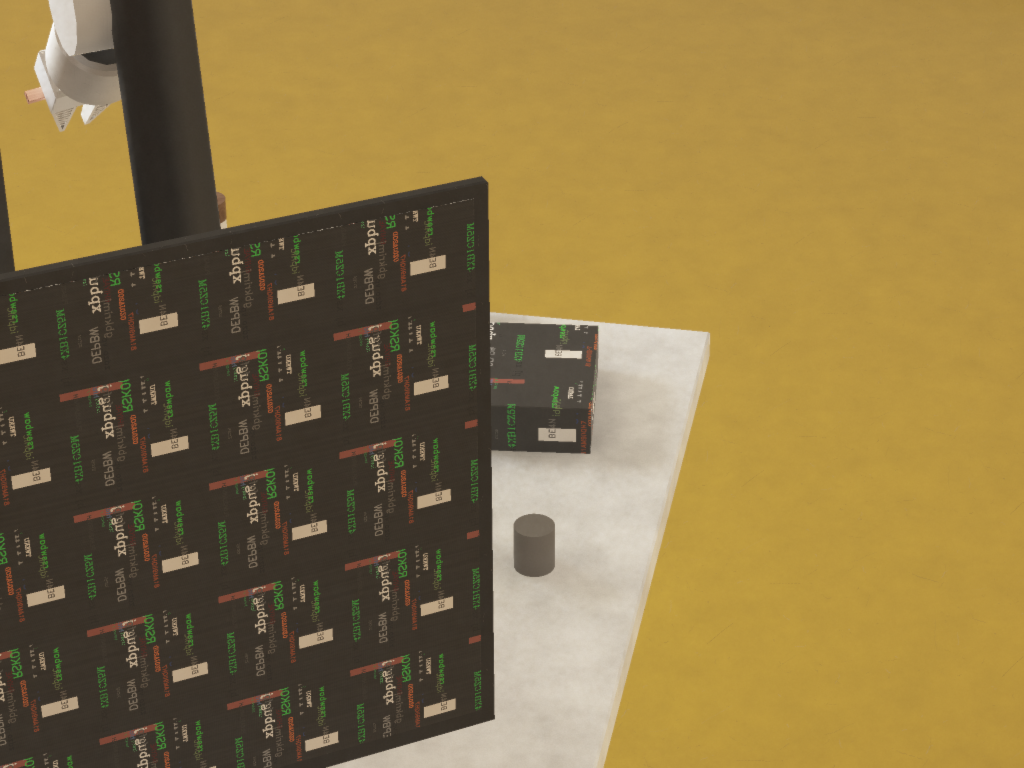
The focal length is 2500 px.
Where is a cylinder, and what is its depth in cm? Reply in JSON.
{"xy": [534, 545], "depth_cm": 195.3}
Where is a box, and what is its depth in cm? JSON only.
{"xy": [543, 387], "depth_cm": 212.9}
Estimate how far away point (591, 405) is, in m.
2.105
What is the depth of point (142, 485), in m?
1.399
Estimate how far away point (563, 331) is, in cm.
221.1
